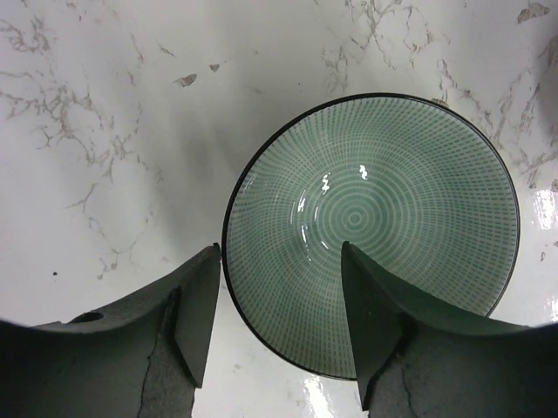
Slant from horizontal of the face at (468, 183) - 68 deg
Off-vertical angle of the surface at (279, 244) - 44 deg
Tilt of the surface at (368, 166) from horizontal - 26 deg
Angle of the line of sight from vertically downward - 12 deg
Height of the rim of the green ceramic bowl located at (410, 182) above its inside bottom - 4.7 cm
